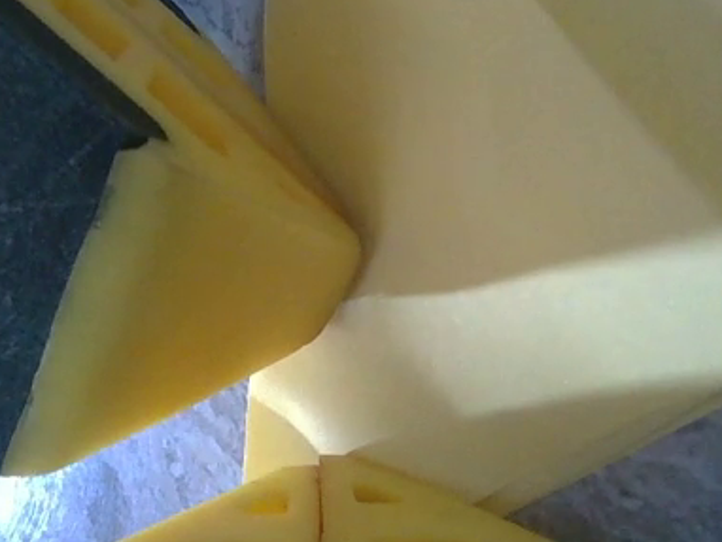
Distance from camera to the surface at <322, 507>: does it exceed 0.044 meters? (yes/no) yes
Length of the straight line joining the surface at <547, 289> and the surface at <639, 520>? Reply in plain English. Straight-line distance, the surface at <547, 289> to the surface at <639, 520>: 0.024 meters.
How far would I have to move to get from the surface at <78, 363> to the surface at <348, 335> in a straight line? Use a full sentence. The surface at <78, 363> and the surface at <348, 335> are 0.038 meters apart.
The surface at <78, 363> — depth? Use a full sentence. Judging by eye, the surface at <78, 363> is 0.060 meters from the camera.
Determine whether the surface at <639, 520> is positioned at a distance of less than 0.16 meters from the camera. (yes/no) yes
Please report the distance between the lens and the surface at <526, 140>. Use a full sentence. The distance between the lens and the surface at <526, 140> is 0.074 meters.
